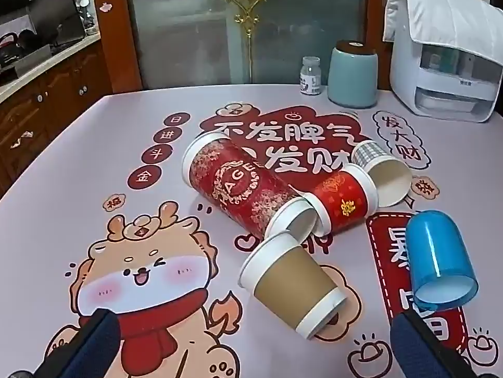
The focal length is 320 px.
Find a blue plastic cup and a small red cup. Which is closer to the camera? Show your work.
Blue plastic cup: at (442, 276), depth ~ 26.5 cm
Small red cup: at (344, 198), depth ~ 34.6 cm
Comparison: 26.5 < 34.6
Closer: blue plastic cup
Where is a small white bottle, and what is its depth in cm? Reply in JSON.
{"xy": [310, 73], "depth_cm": 66.5}
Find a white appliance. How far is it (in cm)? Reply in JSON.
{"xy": [454, 45], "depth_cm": 46.5}
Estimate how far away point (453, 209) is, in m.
0.403
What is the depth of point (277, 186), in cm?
34.2
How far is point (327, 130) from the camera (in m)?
0.567
